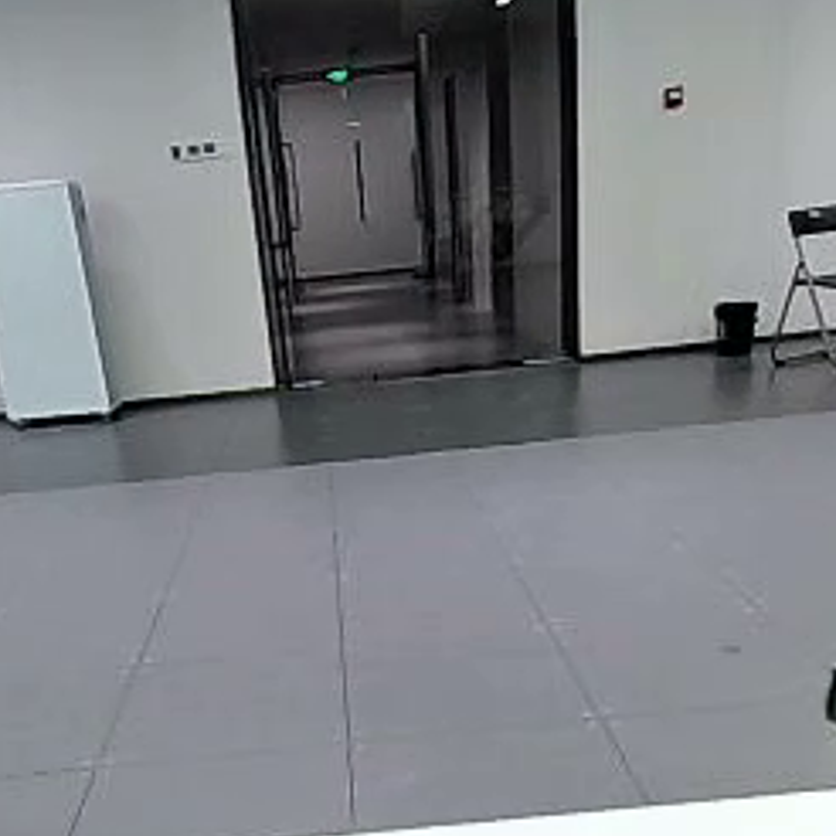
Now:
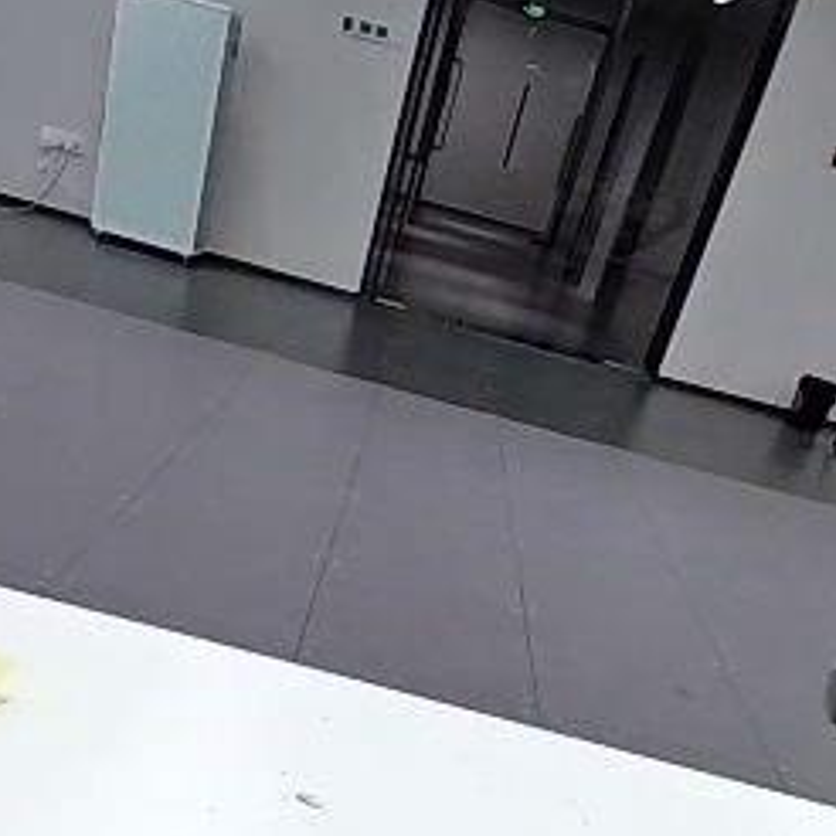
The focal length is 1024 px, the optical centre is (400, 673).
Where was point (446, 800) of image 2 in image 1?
out of view
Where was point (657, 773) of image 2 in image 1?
[782, 805]
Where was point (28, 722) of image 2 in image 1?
out of view
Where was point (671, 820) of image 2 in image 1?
out of view
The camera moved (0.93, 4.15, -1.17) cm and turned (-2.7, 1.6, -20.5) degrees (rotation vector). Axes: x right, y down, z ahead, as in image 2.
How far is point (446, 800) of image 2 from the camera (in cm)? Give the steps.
In image 1: out of view, so can't triangulate
Estimated depth ≈ 38.3 cm
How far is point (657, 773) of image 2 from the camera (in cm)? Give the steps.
In image 1: (782, 805)
Lens distortion: small
Without the rotation = (782, 805) rotated by (2.7, -1.6, 20.5) degrees = (687, 874)
Parallax in y = 874 - 773 = 101 px
Pixels from centre = 874 - 673 = 201 px
Depth = (focal length * move down - pixels from centre * move ahead) / parallax = (1024 * 4.15 - 201 * (-1.17)) / 101 = (4249.6 - (-235.17)) / 101 = 4484.77 / 101 = 44.4 cm
